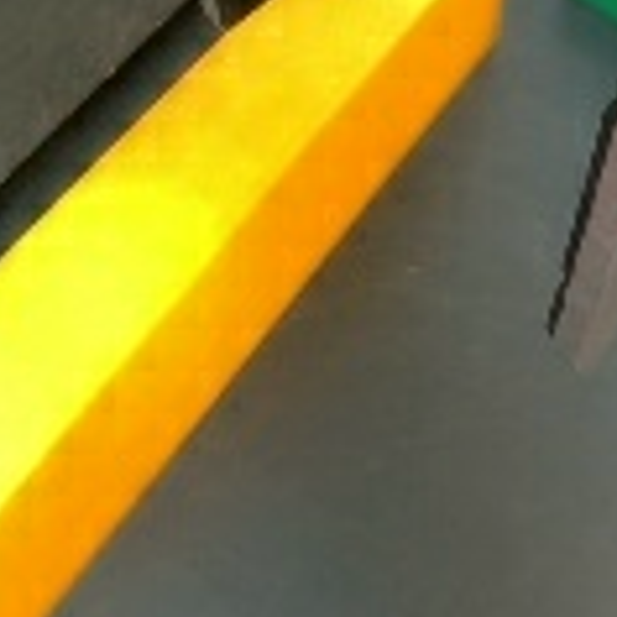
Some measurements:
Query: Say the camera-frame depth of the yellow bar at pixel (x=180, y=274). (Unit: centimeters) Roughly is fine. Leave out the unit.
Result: 18
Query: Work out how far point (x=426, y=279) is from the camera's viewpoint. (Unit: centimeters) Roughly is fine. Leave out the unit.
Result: 22
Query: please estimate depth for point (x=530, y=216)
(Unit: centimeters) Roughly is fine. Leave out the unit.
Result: 23
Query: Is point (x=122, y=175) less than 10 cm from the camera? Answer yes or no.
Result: No.
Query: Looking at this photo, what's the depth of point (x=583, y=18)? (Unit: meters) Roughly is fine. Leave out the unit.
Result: 0.27
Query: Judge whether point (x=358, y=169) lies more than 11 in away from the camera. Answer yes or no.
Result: No.
